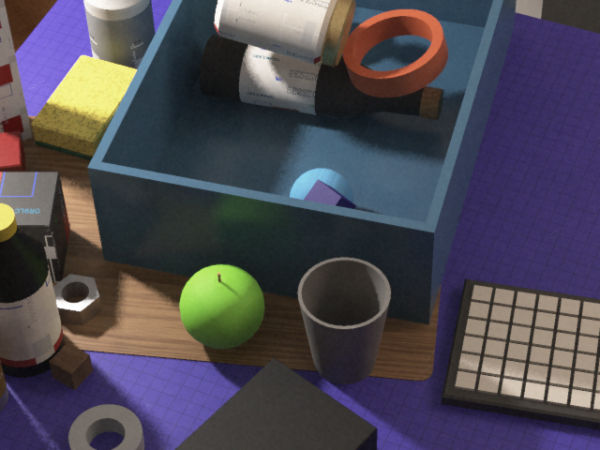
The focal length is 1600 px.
(1) The bottle at (299,84) — depth? A rough figure will do.
Solution: 5 feet
(2) The spot at pixel (400,268) — depth? A rough figure will do.
Solution: 4 feet
(3) The nut at (80,308) — depth? A rough figure will do.
Solution: 5 feet
(4) The cube at (70,366) — depth? A rough figure will do.
Solution: 4 feet
(5) The spot at pixel (270,381) — depth? A rough figure will do.
Solution: 4 feet
